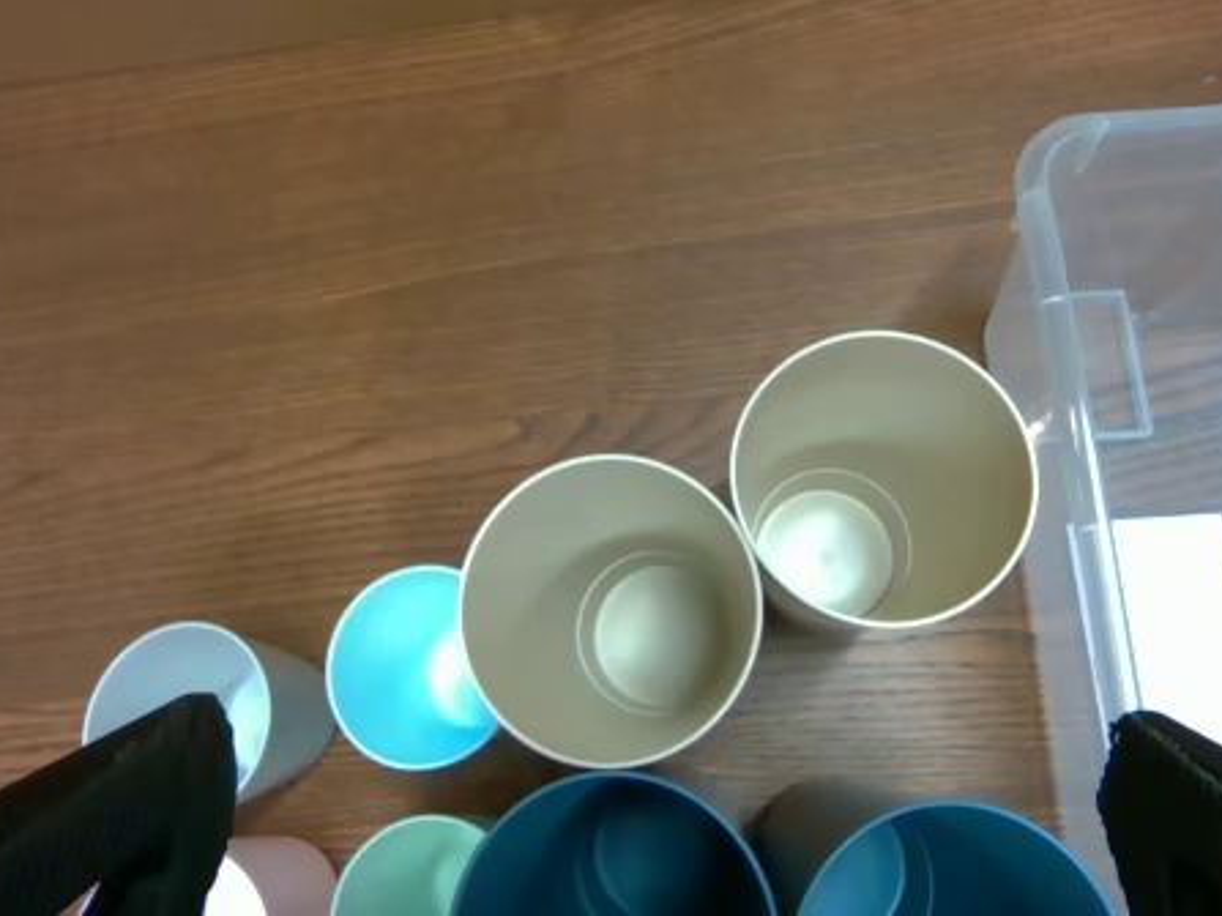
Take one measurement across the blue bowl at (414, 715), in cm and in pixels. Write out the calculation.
Actual size ~ 7.6 cm
Edge pixels: (379, 581), (427, 769)
Size in pixels = sqrt((427 - 379)**2 + (769 - 581)**2) = 194 px
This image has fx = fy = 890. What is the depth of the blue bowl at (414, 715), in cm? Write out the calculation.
Depth = focal length * actual size / size in pixels = 890 * 7.6 / 194 = 34.9 cm
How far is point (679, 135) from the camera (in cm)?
49.9
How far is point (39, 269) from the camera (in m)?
0.508
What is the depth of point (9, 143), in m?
0.535
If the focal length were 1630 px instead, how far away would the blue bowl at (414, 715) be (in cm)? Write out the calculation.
Depth = focal length * actual size / size in pixels = 1630 * 7.6 / 194 = 63.9 cm
